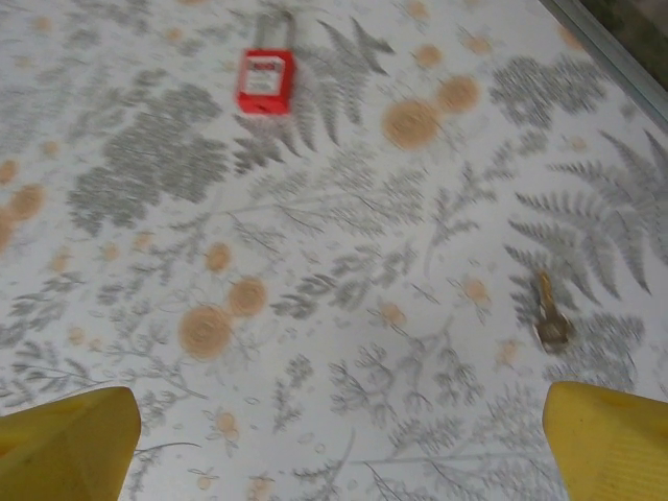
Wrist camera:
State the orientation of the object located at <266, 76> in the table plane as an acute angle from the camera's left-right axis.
87 deg
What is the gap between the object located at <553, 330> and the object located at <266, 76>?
21 centimeters
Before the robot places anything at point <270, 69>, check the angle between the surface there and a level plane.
1 deg
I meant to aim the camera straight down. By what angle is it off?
15 deg
